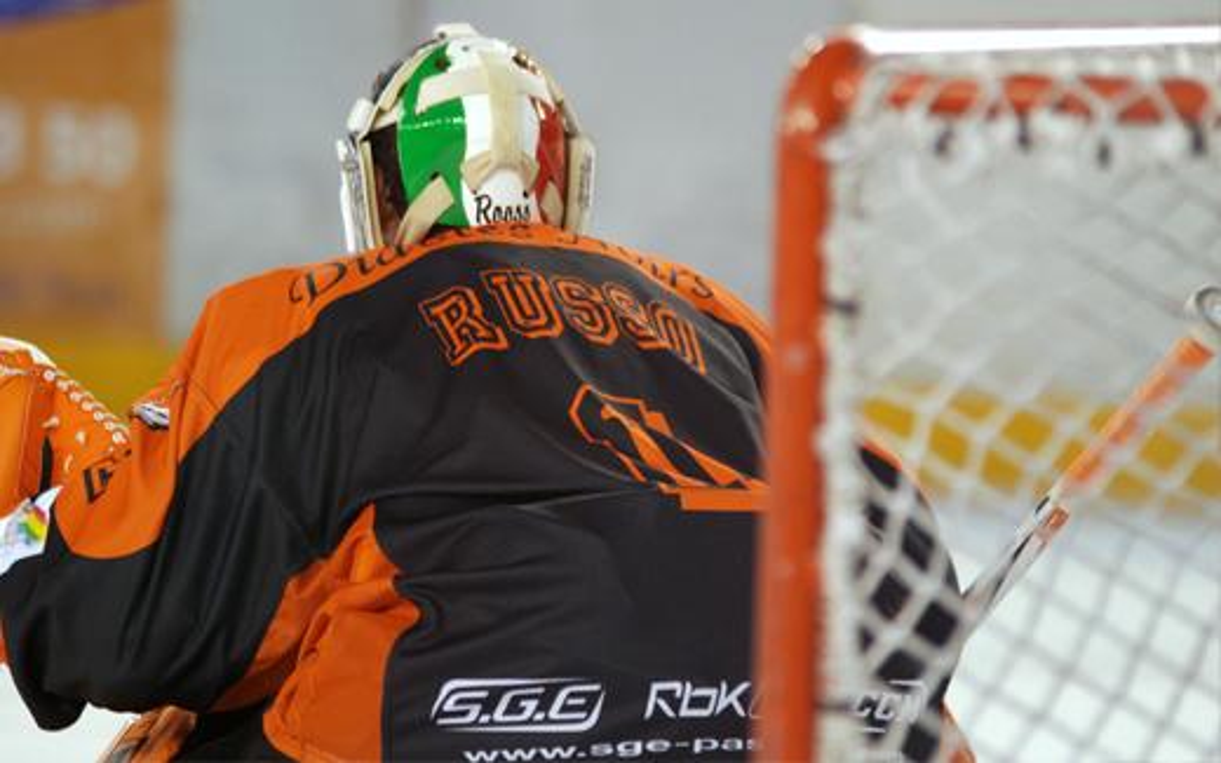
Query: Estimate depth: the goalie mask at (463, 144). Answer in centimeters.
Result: 356.8 centimeters
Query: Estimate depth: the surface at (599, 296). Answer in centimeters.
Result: 344.8 centimeters
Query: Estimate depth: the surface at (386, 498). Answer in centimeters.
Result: 326.0 centimeters
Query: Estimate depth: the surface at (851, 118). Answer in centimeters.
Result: 258.5 centimeters
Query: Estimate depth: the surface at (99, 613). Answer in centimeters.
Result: 328.0 centimeters
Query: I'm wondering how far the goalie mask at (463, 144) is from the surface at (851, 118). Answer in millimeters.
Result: 1037 millimeters
